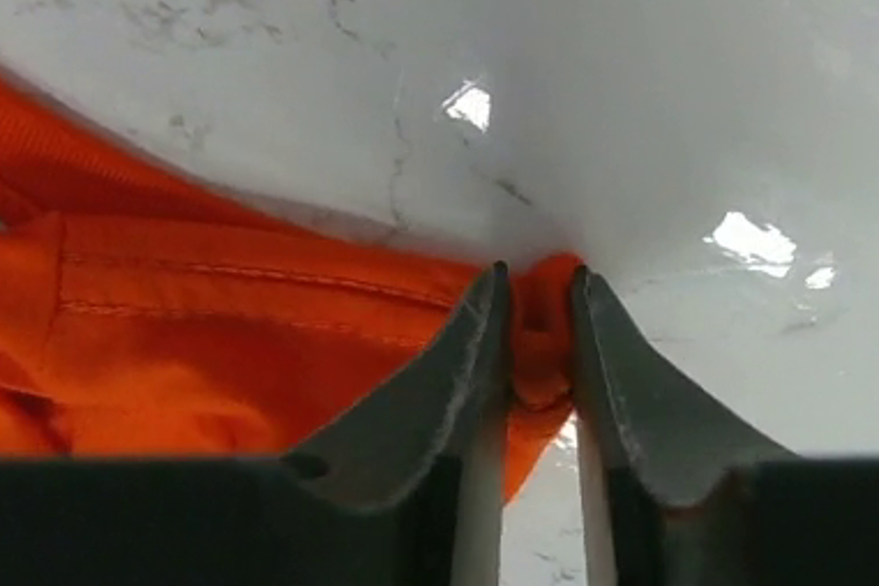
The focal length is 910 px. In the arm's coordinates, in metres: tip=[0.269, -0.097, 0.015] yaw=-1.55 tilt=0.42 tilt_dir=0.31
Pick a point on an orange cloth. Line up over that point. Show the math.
Orange cloth: pixel (144, 317)
Going straight down, the gripper lands at: (541, 286)
Error right in the picture ≈ -0.067 m
Error up in the picture ≈ -0.007 m
Picture right, in the arm's axes = (cos(yaw), sin(yaw)) = (cos(-1.55), sin(-1.55)) = (0.021, -1.000)
Picture up, in the arm's axes = (-sin(yaw), cos(yaw)) = (1.000, 0.021)
Move = error right × picture right + error up × picture up = -0.067 × (0.021, -1.000) + (-0.007) × (1.000, 0.021) = (-0.008, 0.067) m
Target = tip + move = (0.269, -0.097) + (-0.008, 0.067) = (0.261, -0.030) m
Distance to move = √((-0.008)² + 0.067²) = 0.067 m
Lined up before moving (within 0.02 m)? 0.067 ≥ 0.02, so no
